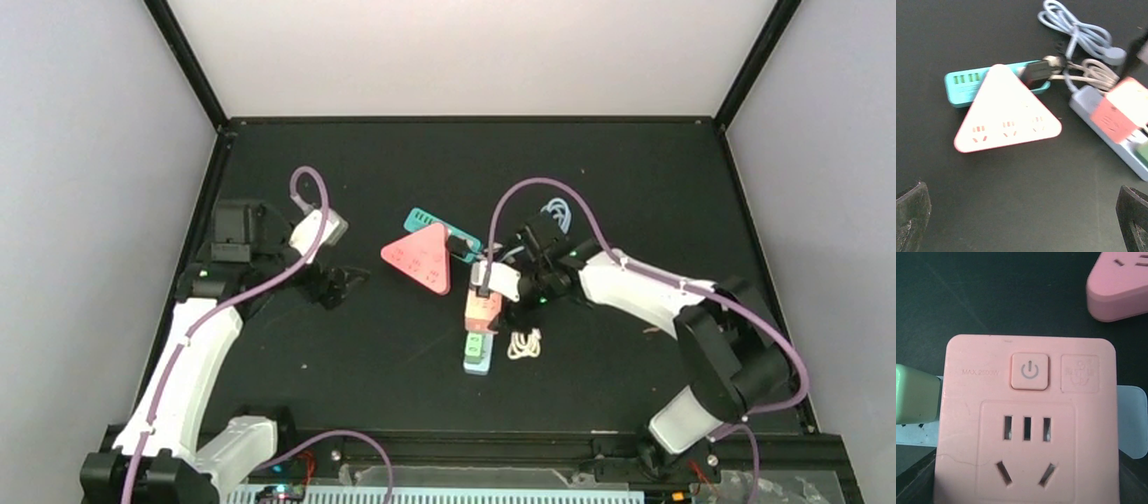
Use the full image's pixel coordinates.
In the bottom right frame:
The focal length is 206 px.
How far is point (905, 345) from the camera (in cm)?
16.2
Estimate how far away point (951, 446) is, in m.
0.066
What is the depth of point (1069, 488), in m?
0.062
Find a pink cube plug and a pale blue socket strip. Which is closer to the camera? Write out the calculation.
Pink cube plug: at (1027, 420), depth ~ 6.8 cm
Pale blue socket strip: at (1131, 420), depth ~ 12.2 cm
Comparison: 6.8 < 12.2
Closer: pink cube plug
